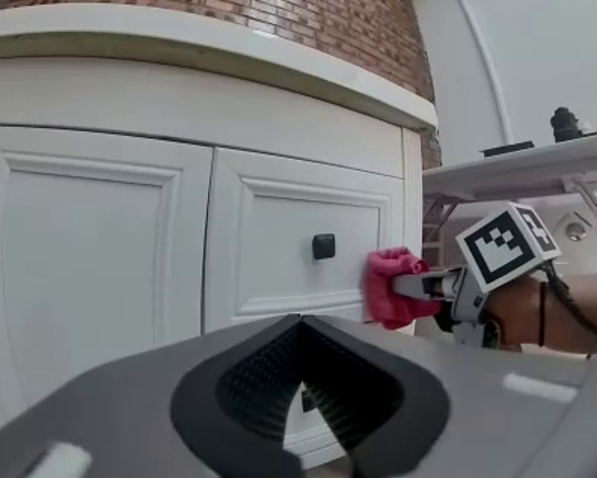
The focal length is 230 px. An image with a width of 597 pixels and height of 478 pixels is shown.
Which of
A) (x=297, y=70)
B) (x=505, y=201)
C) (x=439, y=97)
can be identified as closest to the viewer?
(x=297, y=70)

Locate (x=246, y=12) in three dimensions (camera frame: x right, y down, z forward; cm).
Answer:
(-20.5, -87.7, 61.5)

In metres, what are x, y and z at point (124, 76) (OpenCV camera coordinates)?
(-0.200, -0.178, 0.177)

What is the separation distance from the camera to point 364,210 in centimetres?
32.0

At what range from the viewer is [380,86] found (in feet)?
0.899

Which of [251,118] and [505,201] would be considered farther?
[505,201]

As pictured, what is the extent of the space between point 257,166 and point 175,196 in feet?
0.320

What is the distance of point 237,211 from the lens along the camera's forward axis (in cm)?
24.9

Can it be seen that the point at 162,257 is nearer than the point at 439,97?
Yes

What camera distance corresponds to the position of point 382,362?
70mm

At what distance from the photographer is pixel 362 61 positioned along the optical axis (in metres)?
0.853

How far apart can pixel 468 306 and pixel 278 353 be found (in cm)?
21.6

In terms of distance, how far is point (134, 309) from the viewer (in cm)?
21.4

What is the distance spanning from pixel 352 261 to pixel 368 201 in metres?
0.091

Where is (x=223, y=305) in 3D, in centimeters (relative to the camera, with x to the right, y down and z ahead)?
(-8.4, 7.7, 25.2)

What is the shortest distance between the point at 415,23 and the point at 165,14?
1740 millimetres

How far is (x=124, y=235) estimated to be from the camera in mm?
204

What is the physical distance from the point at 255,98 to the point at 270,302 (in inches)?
9.91

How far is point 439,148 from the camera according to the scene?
3.645 ft

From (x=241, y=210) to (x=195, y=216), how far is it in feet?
0.171

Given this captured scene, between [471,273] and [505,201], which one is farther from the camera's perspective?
[505,201]

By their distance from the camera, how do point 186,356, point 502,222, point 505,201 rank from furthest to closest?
point 505,201, point 502,222, point 186,356

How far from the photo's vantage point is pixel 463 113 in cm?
96.5
